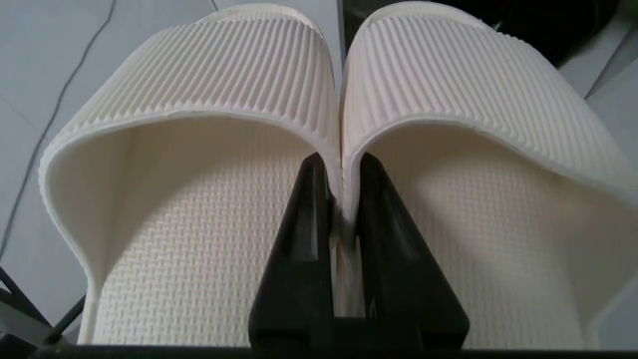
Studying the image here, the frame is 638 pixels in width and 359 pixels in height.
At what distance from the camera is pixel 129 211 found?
161 millimetres

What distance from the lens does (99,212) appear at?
0.169 meters

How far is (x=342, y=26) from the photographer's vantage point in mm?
494

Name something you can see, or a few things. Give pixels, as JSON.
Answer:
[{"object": "white slippers", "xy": [349, 189]}]

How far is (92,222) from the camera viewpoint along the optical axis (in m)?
0.167

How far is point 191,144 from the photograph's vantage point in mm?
191

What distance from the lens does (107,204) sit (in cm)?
16.7

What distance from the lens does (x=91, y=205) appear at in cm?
16.3
